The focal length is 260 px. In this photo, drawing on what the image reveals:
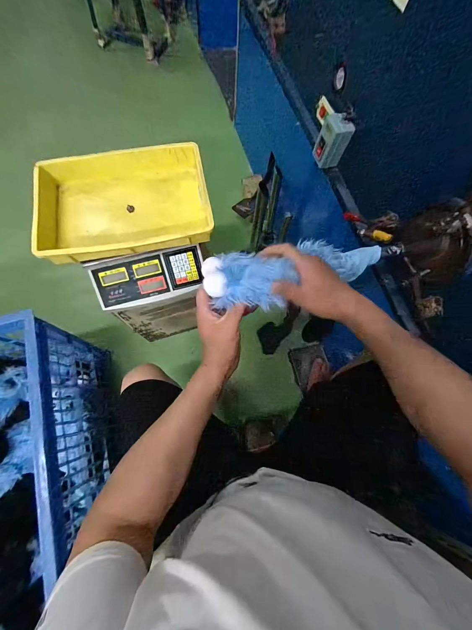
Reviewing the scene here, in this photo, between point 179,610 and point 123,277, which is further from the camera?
point 123,277

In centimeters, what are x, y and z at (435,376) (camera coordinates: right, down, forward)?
(22.9, 7.0, 29.9)

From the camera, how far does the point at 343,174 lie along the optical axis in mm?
656

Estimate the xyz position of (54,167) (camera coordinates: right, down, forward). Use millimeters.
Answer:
(-417, -339, 598)

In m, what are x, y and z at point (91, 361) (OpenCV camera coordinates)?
(-0.485, 0.155, 0.872)

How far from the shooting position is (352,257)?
42.6cm

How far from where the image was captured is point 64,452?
0.625 m

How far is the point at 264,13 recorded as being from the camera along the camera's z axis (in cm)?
77.1

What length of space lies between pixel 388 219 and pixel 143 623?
0.676m

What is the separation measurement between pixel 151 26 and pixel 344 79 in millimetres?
1693

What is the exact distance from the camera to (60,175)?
0.613 m

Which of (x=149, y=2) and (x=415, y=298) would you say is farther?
(x=149, y=2)

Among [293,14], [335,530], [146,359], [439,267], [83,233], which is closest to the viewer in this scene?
[335,530]

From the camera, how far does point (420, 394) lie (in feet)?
1.016

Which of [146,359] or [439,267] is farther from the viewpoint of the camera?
[146,359]

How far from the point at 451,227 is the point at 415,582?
0.450 metres

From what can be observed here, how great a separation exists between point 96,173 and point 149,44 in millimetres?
1600

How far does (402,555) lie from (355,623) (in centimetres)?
8.6

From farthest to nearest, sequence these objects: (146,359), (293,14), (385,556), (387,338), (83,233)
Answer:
(146,359) → (293,14) → (83,233) → (387,338) → (385,556)

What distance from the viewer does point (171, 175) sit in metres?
0.646

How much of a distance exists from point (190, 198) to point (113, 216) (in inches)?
7.42

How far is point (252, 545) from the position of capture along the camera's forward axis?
9.90 inches

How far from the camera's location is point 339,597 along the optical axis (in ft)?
0.620
